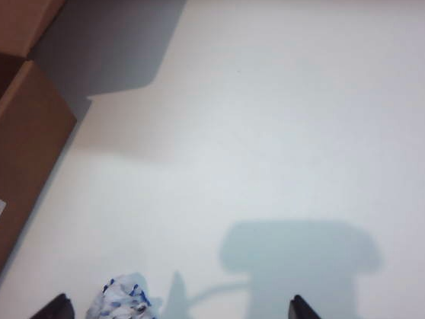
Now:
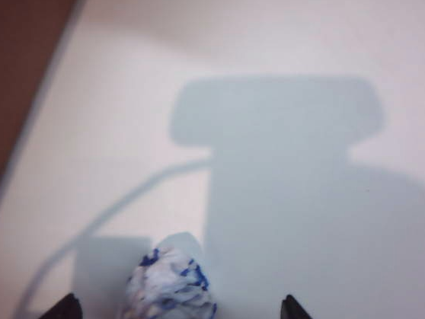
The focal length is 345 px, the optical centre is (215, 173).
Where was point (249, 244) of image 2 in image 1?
[180, 275]
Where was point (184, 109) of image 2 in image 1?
[135, 192]
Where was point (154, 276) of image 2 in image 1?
[110, 295]
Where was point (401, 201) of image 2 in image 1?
[278, 234]
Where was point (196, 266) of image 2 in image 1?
[141, 291]
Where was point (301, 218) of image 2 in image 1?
[214, 253]
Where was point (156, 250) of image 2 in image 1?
[112, 279]
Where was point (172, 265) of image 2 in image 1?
[122, 286]
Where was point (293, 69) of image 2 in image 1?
[202, 162]
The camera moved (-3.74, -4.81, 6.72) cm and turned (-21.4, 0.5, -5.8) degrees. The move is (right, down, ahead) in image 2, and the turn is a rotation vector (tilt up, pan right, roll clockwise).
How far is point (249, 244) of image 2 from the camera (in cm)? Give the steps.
In image 1: (180, 275)
Lens distortion: small
Without the rotation = (180, 275) rotated by (21.4, -0.5, 5.8) degrees = (175, 139)
Disparity in y = 139 - 244 = -105 px
Pixels from centre = 139 - 173 = -34 px
Depth = (focal length · move down - pixels from centre · move ahead) / disparity = (345 · (-4.81) - (-34) · 6.72) / (-105) = (-1659.45 - (-228.48)) / (-105) = -1430.97 / (-105) = 13.6 cm
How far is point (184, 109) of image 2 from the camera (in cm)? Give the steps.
In image 1: (135, 192)
Lens distortion: small
Without the rotation = (135, 192) rotated by (21.4, -0.5, 5.8) degrees = (132, 50)
Disparity in y = 50 - 109 = -59 px
Pixels from centre = 50 - 173 = -123 px
Depth = (focal length · move down - pixels from centre · move ahead) / disparity = (345 · (-4.81) - (-123) · 6.72) / (-59) = (-1659.45 - (-826.56)) / (-59) = -832.89 / (-59) = 14.1 cm
